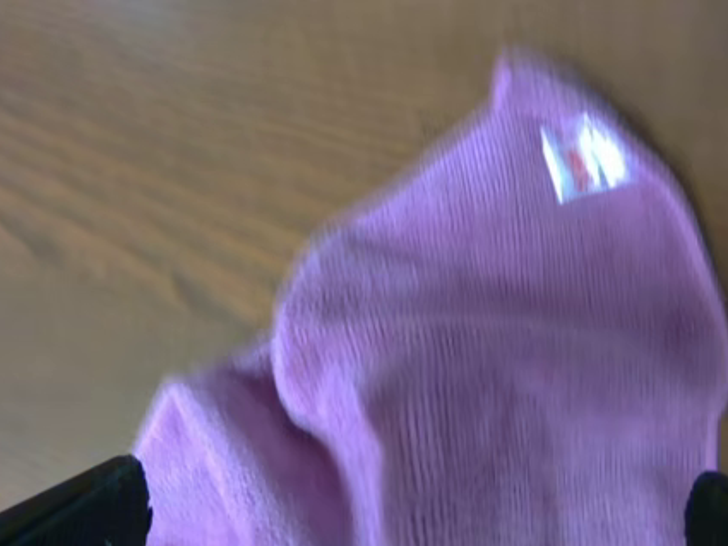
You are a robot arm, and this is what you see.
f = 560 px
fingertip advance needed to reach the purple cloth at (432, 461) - 7.5cm.
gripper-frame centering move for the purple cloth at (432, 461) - Right 0.6cm; down 5.2cm.
